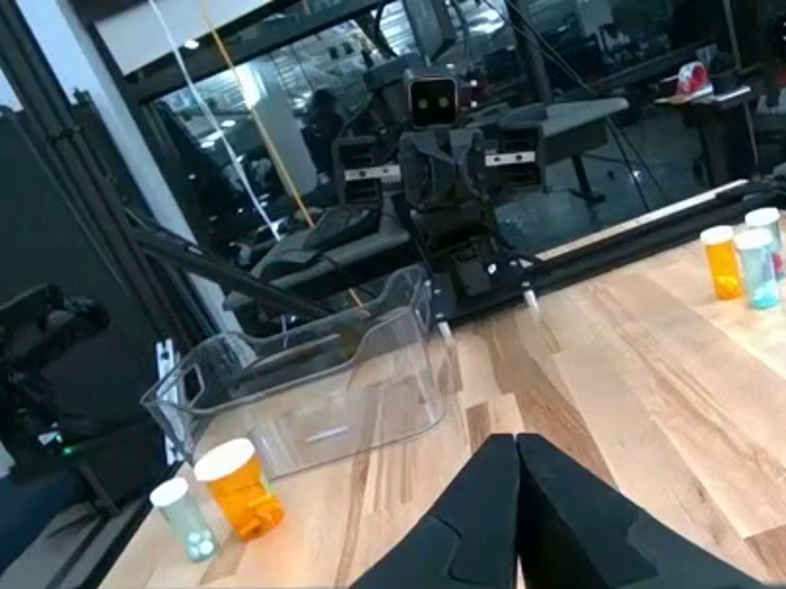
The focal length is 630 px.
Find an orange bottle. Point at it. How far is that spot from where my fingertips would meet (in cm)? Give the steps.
Where the fingertips would meet: at (523, 456), depth ≈ 10.9 cm
Orange bottle: at (230, 465), depth ≈ 45.4 cm
Forward = object depth − fingertip depth = 45.4 − 10.9 = 34.5 cm
Right of the fingertips ≈ -17.8 cm
Down from the fingertips ≈ 6.6 cm
Straight-line distance = √(forward² + right² + down²) = √(34.5² + (-17.8)² + 6.6²) = 39.4 cm
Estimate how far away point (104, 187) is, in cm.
68.3
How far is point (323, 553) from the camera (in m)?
0.431
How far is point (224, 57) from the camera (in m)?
3.524
